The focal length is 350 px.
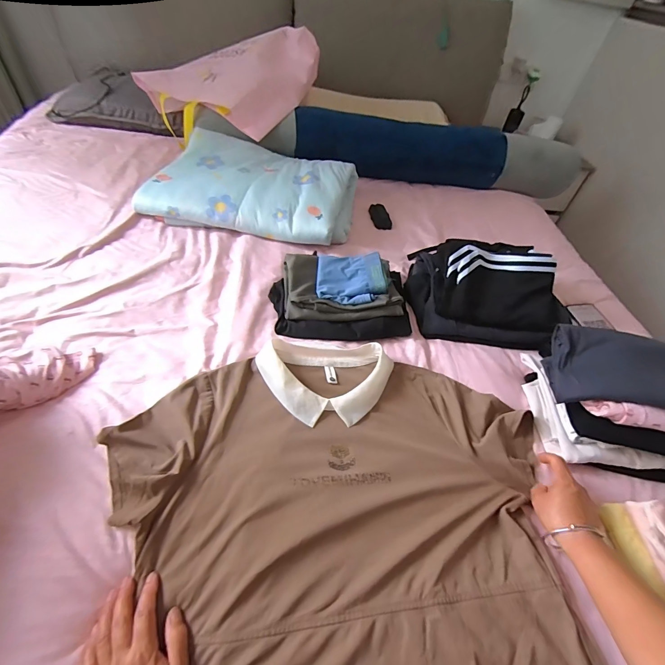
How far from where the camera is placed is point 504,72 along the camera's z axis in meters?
1.778

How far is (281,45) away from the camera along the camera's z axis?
1.128m

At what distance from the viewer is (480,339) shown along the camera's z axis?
744 mm

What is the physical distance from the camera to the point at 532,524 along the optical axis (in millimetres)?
514

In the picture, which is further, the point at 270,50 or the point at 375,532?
the point at 270,50

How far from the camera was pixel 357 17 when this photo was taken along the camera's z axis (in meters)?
1.406

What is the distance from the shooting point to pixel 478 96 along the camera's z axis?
1592 mm

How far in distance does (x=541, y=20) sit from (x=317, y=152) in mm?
1525

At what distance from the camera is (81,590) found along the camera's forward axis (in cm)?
42.0

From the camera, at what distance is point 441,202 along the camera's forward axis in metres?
1.168

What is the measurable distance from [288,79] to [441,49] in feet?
2.585

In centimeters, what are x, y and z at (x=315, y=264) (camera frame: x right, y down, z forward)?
(-3.6, -14.7, 76.5)

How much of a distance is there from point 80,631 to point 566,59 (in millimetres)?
2607

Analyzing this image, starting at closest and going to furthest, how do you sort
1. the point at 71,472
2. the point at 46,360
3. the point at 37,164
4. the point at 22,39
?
the point at 71,472 → the point at 46,360 → the point at 37,164 → the point at 22,39

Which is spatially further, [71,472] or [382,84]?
[382,84]

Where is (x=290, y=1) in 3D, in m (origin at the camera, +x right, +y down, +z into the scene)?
(-0.165, -1.314, 1.406)

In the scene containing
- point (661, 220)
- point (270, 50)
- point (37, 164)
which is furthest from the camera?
point (661, 220)

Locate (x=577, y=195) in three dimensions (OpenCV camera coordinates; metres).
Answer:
(1.267, -0.712, 1.838)

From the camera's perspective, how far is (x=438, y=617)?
0.421 meters

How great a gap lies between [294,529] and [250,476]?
0.093 meters

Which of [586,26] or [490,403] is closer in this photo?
[490,403]

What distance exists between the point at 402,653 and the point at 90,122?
5.232 ft

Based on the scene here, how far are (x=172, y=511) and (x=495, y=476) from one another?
1.562 ft
